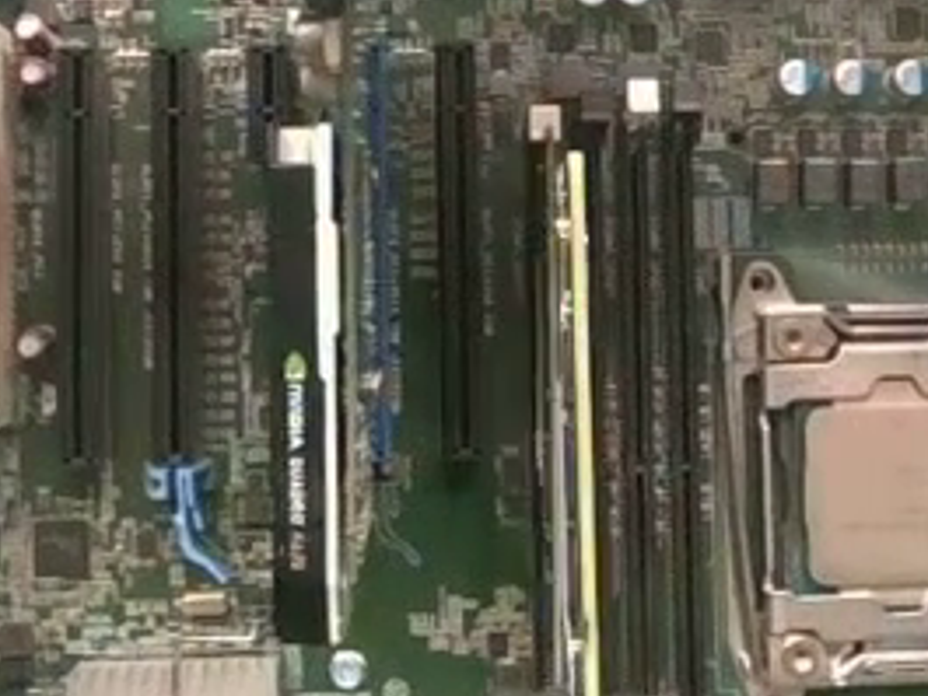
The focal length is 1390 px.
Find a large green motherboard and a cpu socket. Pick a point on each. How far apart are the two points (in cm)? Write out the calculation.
Large green motherboard: at (772, 12), depth ≈ 31.5 cm
Cpu socket: at (891, 512), depth ≈ 30.2 cm
Difference across the image ≈ 11.3 cm
Depth difference = 31.5 - 30.2 = 1.3 cm
Straight-line distance = √(difference across the image² + depth difference²) = √(11.3² + 1.3²) = 11.4 cm
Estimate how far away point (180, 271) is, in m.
0.302
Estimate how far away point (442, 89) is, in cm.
30.0
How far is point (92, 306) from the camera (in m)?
0.298
